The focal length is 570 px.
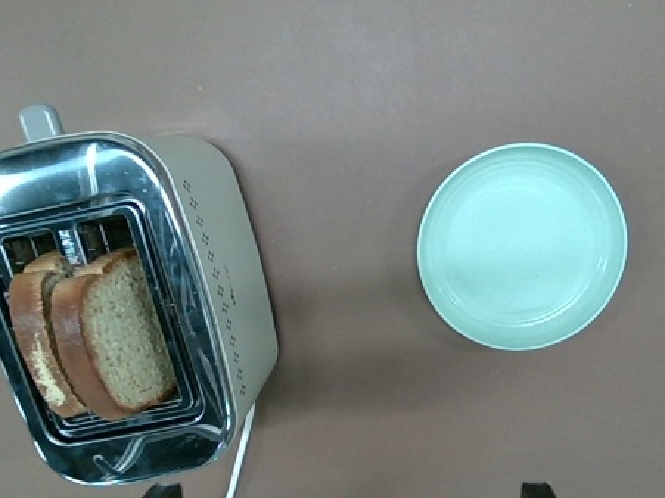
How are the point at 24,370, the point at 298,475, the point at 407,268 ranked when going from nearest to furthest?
the point at 24,370, the point at 407,268, the point at 298,475

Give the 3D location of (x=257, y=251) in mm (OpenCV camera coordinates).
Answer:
(-70, 3, 554)

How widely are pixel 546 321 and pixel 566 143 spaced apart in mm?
175

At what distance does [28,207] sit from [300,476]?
0.387 meters

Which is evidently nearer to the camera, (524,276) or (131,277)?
(131,277)

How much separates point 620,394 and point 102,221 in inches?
20.10

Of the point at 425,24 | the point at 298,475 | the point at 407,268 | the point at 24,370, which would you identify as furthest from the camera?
the point at 298,475

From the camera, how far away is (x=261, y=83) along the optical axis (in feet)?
1.800

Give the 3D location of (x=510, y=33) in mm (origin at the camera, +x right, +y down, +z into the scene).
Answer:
(163, -197, 517)

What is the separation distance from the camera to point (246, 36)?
54.3 centimetres

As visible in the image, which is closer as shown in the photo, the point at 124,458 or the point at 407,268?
the point at 124,458

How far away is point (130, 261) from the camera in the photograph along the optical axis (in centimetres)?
41.7

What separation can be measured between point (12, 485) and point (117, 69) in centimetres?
46.2

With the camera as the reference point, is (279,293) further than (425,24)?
Yes

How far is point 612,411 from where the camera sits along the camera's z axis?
1.857ft

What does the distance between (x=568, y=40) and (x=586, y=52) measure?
0.065 feet

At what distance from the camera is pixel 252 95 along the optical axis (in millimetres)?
551

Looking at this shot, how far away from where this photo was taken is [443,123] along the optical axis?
53.7 centimetres

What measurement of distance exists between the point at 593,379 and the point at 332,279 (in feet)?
0.950

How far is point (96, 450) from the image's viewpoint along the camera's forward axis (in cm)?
42.3

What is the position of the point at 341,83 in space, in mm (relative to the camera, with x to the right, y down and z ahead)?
(10, -153, 541)

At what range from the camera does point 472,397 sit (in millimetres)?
580

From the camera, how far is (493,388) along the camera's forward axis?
57.6 cm
